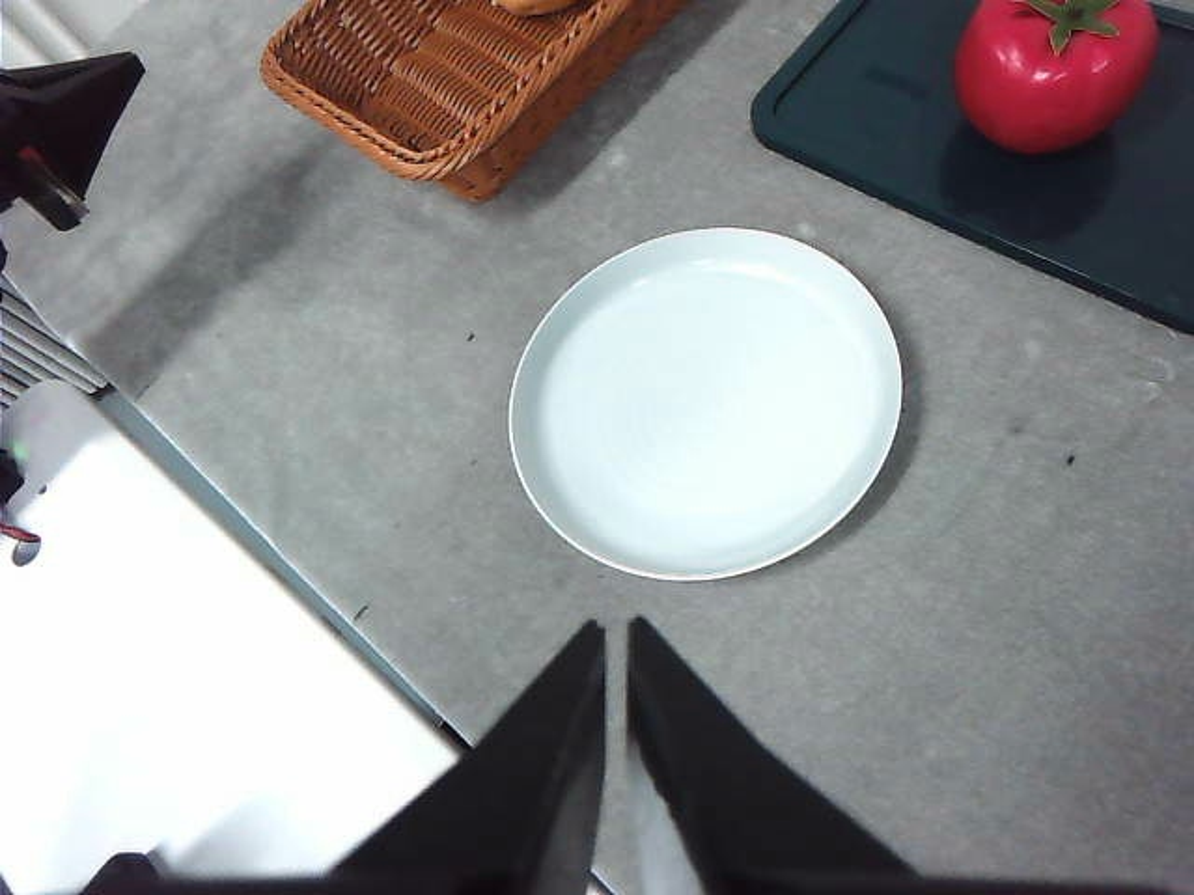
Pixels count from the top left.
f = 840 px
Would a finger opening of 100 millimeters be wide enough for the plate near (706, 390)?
No
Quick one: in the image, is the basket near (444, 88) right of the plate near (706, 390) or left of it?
Left
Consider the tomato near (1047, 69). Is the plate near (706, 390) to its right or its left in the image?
Left
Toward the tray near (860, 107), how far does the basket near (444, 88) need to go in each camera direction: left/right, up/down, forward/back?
242 millimeters right, 49 millimeters down, 92 millimeters back
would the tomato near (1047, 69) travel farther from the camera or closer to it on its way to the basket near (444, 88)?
Farther
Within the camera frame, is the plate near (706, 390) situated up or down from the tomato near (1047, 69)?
Down
